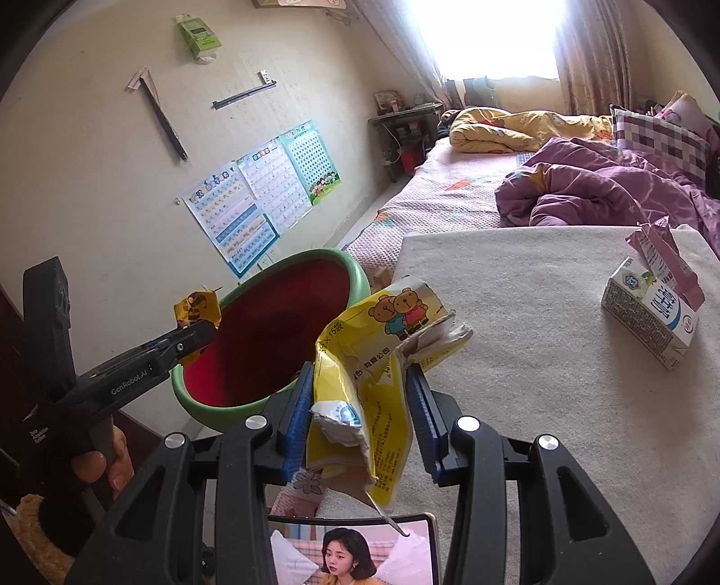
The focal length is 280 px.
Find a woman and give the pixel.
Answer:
(351,554)

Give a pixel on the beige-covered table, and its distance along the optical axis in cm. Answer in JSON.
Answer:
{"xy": [540, 360], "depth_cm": 20.1}

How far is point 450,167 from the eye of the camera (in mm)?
1391

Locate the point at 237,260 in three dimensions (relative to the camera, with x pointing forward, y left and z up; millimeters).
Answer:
(1481, 711, 252)

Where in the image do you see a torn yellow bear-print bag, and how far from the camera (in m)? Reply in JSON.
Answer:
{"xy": [374, 360], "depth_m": 0.119}

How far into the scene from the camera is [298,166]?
1732 mm

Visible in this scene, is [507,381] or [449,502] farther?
[507,381]

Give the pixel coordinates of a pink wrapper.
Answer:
[666,266]

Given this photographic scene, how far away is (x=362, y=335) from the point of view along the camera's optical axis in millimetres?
125

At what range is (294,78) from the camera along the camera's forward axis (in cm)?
151.2

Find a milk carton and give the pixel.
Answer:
(648, 315)

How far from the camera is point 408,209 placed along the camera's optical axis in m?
1.147

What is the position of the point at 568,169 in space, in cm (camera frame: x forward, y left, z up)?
(62.0, -66.2, 42.7)

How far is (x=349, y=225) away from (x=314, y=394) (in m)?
2.292

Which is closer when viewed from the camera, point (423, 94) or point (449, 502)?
point (449, 502)

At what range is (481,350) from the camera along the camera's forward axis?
0.762 ft

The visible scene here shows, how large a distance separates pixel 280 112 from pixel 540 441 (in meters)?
2.059

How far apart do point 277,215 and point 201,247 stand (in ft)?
1.859

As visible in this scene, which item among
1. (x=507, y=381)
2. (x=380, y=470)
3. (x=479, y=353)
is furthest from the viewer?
(x=479, y=353)

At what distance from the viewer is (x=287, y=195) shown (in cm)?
170.5

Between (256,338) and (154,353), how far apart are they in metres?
0.277

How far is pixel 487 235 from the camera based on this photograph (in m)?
0.337
